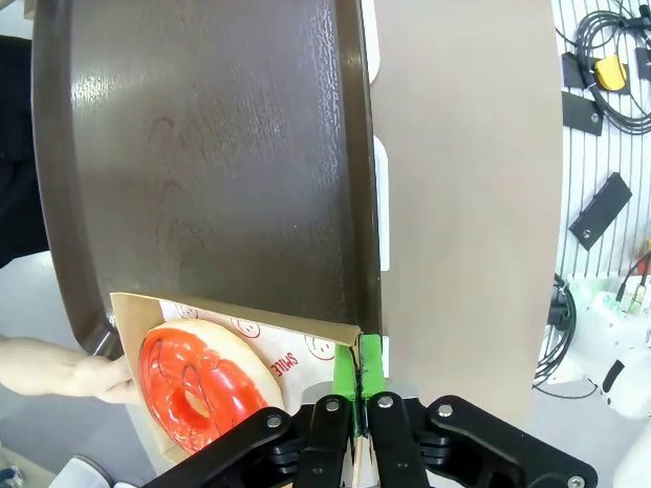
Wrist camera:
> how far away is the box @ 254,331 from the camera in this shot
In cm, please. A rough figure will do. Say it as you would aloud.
sixteen centimetres
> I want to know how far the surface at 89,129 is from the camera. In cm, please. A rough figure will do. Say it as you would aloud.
twenty-nine centimetres
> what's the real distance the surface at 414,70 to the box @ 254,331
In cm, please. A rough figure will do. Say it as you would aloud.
forty centimetres
